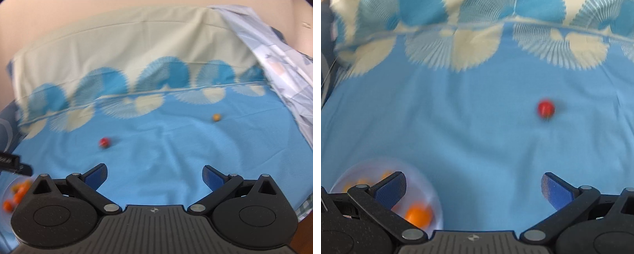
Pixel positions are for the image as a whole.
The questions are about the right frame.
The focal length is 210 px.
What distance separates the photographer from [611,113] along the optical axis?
34.0 centimetres

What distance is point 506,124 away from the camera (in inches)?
13.40

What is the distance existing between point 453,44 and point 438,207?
342 millimetres

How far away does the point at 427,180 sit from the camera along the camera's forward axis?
0.955ft

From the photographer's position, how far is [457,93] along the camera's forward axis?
1.240 feet

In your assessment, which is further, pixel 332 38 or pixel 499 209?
pixel 332 38

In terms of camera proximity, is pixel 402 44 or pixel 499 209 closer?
pixel 499 209

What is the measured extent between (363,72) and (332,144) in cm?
19.6

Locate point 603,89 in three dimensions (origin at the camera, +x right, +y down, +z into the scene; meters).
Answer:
(0.263, -0.078, 0.370)

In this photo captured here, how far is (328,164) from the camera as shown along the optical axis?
303mm

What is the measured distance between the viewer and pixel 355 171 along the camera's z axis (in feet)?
0.907

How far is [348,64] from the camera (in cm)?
45.4

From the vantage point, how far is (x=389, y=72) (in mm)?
426

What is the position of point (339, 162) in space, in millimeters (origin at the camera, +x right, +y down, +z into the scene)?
(-243, 64, 305)

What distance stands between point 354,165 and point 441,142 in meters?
0.158

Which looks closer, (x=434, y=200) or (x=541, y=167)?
(x=434, y=200)

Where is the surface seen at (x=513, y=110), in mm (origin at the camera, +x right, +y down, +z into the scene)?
(62, -28, 355)

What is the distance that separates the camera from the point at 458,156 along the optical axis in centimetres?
31.0

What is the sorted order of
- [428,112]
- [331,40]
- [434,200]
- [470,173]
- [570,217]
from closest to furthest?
[570,217]
[434,200]
[470,173]
[428,112]
[331,40]

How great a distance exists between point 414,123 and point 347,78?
0.252 metres

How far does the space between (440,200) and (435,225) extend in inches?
1.63

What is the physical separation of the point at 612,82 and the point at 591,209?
40.8cm

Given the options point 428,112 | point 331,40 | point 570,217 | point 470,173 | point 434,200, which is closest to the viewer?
point 570,217
